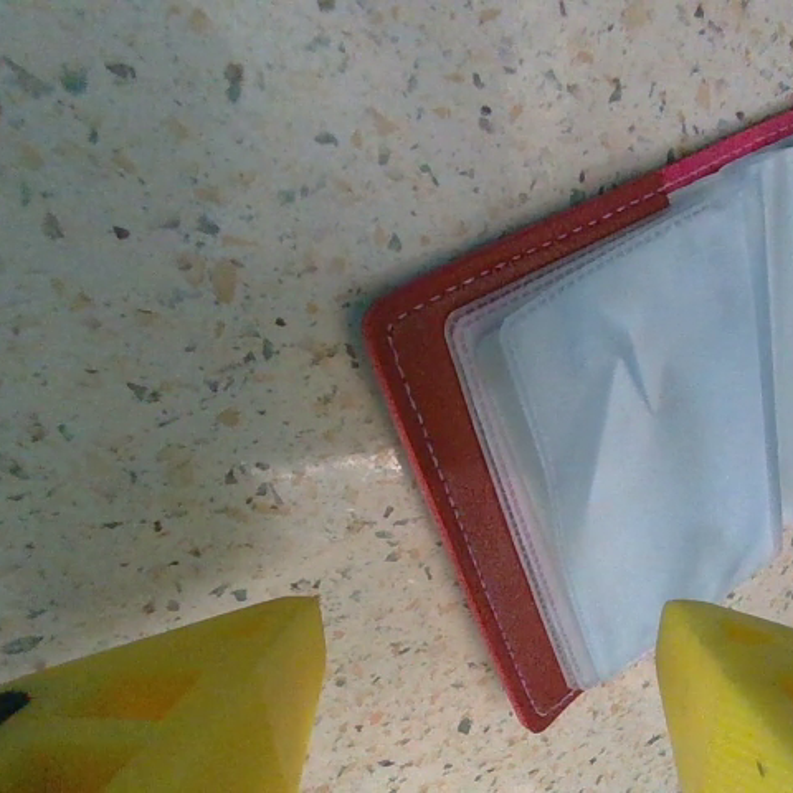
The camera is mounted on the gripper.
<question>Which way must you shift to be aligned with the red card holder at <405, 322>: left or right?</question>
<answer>left</answer>
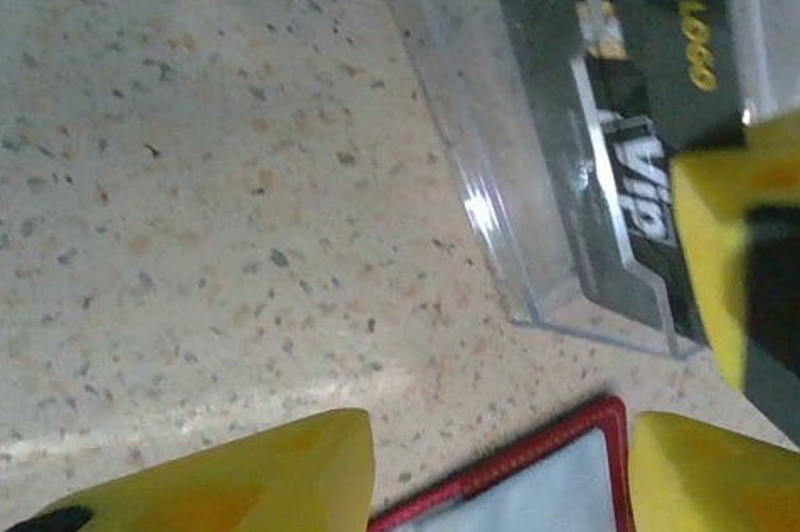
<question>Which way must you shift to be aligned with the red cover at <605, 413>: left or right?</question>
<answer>right</answer>
